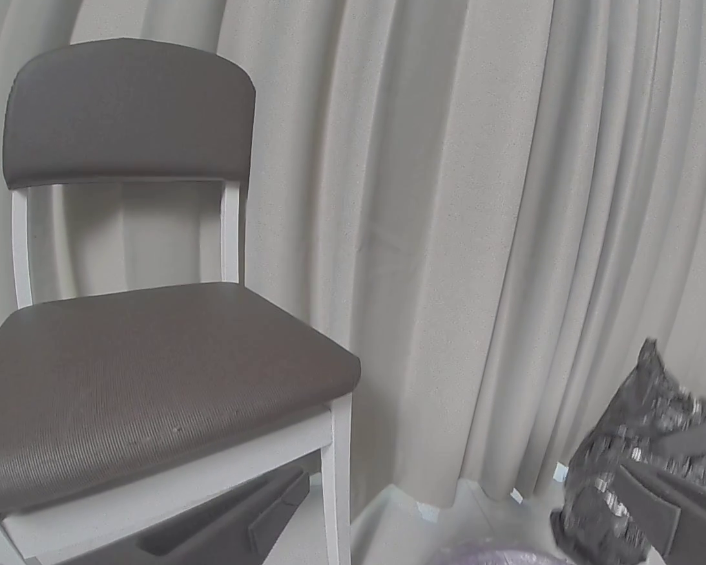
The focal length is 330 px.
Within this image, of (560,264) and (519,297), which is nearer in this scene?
(560,264)

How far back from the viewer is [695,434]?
12.8 cm

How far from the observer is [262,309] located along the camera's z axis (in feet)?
1.478

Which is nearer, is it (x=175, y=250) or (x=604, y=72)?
(x=604, y=72)

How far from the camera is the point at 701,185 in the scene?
498mm

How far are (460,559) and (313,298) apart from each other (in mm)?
431

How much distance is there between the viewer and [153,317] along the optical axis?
1.297 ft

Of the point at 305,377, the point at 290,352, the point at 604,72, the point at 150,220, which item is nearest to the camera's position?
the point at 305,377

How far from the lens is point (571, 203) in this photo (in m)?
0.438

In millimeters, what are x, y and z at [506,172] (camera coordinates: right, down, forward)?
(213, -164, 437)

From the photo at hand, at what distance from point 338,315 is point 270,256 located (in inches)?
6.19

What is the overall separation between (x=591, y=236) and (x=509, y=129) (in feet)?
0.712

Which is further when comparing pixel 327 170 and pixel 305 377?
pixel 327 170

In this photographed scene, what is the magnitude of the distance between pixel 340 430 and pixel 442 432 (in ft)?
0.974

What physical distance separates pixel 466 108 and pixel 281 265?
370 mm

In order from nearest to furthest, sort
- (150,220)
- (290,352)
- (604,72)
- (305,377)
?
(305,377) → (290,352) → (604,72) → (150,220)

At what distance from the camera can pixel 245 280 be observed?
0.593 metres

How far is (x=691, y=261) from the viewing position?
21.09 inches

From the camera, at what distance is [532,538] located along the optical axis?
50.1 cm

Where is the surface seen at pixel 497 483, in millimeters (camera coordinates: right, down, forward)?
(287, 431, 590)

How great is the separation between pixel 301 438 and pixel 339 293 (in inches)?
7.78

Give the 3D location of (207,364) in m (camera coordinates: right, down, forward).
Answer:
(-0.133, 0.070, 0.298)

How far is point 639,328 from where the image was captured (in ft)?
1.999
